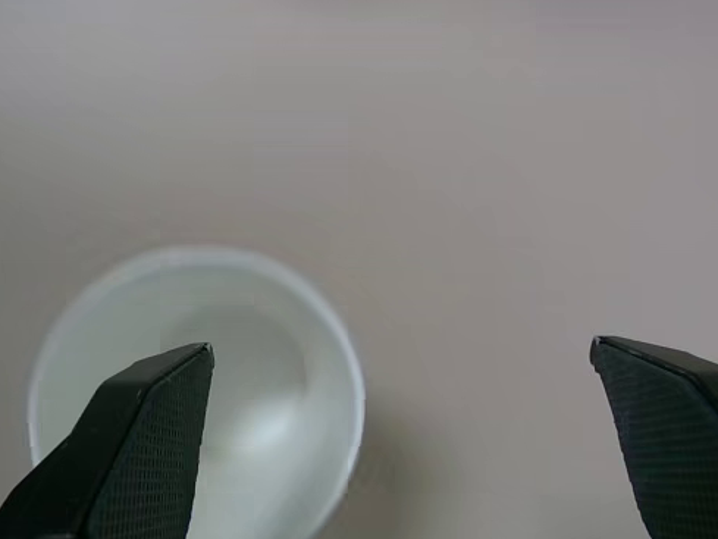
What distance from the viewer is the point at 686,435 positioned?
7.8cm

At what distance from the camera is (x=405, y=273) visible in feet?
0.729

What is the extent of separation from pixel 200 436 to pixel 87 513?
1.48 inches

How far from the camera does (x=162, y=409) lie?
7.8 cm

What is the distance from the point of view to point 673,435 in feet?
0.267

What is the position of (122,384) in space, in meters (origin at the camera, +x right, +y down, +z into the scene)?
(-0.032, 0.016, 0.077)

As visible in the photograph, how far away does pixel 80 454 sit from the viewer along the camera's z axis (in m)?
0.065

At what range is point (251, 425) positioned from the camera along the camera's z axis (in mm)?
190

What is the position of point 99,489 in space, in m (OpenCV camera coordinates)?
(-0.028, 0.024, 0.060)

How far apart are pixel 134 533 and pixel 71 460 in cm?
1.2

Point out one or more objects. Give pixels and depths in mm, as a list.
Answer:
- cup [272,456]: 185 mm

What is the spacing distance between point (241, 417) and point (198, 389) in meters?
0.100

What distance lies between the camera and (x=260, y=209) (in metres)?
0.215

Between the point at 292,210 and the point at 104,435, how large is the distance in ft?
0.513

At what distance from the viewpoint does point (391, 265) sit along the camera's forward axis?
0.222m
